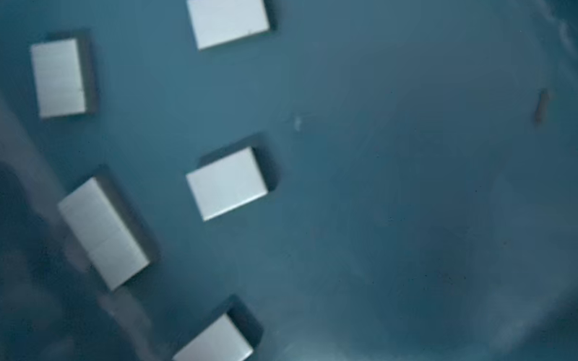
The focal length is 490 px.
Q1. Is the staples at (229, 13) at less than 5 cm from the camera? Write 1 for yes and 0 for no.
A1. 0

Q2. Is the spot at (311, 219) at less than 30 cm from the camera? Write 1 for yes and 0 for no.
A2. 1

Q3. Is the spot at (203, 103) at less than 30 cm from the camera? Write 1 for yes and 0 for no.
A3. 1

